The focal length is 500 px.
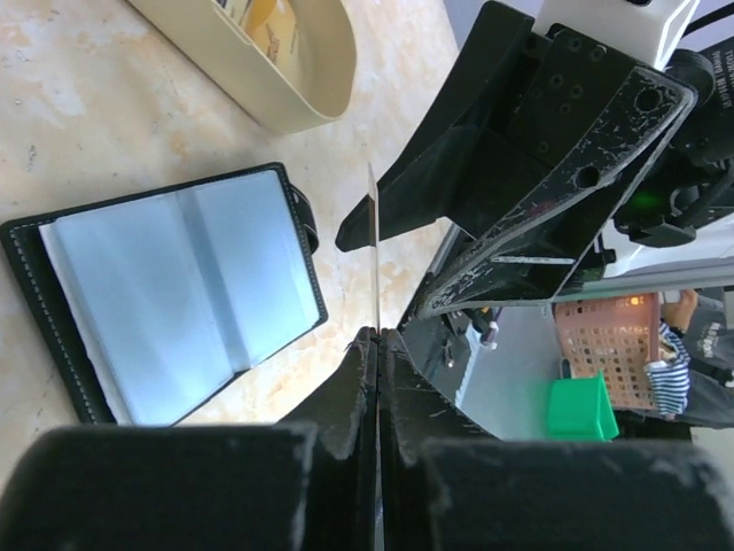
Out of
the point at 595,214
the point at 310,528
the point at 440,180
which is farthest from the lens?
the point at 440,180

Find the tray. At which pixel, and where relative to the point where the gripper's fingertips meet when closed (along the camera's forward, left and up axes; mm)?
(314, 80), offset (190, 39, 152)

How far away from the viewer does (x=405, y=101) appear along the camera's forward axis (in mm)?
496

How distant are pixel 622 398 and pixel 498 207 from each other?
85.4 centimetres

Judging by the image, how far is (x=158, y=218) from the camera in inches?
8.84

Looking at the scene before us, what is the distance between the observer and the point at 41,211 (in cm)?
19.4

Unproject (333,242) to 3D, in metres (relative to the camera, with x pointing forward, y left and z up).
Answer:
(0.360, 0.024, 0.024)

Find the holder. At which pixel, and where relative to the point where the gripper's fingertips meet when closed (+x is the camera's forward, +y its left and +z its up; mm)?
(182, 287), offset (81, 88, 14)

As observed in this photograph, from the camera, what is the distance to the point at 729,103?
0.226 m

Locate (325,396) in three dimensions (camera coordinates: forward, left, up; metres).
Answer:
(0.093, 0.008, -0.023)

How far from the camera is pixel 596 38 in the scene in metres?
0.195

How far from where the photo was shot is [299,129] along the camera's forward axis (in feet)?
0.986

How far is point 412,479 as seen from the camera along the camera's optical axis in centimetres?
4.3

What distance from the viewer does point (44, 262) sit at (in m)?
0.183

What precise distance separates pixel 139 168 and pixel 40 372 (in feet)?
0.325

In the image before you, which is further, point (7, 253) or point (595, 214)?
point (595, 214)

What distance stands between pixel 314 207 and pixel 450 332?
0.738 feet

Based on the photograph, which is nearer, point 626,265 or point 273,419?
point 273,419

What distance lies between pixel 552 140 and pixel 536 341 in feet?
2.083
